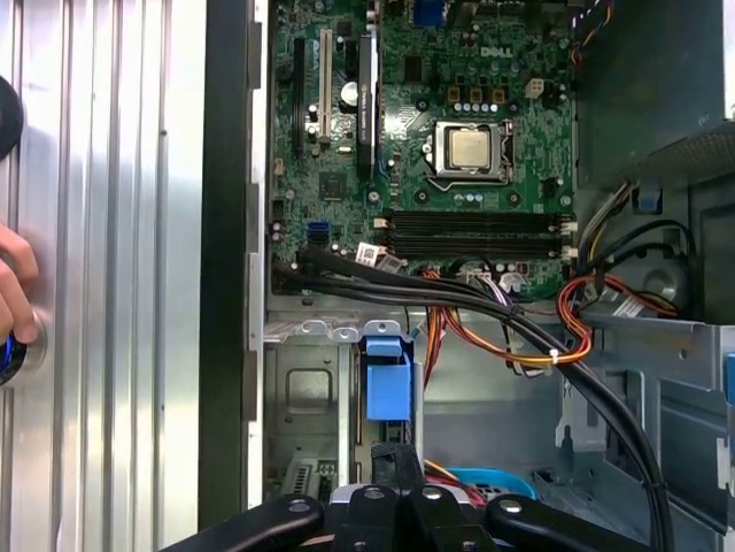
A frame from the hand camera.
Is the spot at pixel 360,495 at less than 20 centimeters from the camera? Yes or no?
yes

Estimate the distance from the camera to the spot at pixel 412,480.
12.9 centimeters

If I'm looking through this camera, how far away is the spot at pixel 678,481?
27.6 centimeters

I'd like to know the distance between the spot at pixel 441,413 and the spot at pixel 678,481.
16.4 centimeters

